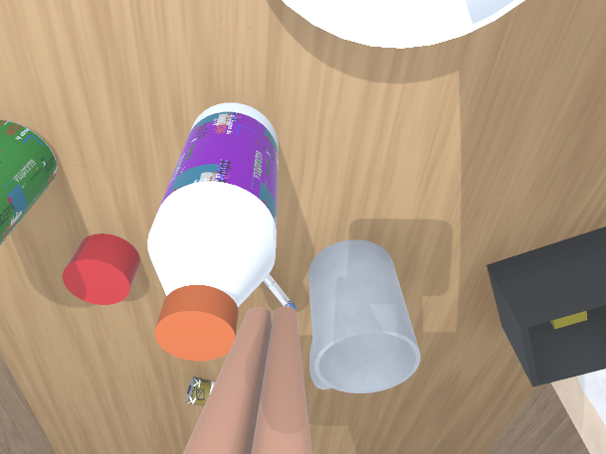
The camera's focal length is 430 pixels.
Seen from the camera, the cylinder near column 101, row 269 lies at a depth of 31.2 cm.
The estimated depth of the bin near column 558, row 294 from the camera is 31.7 cm.
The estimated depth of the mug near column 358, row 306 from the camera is 28.7 cm.
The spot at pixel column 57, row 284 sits 36.1 cm from the camera.
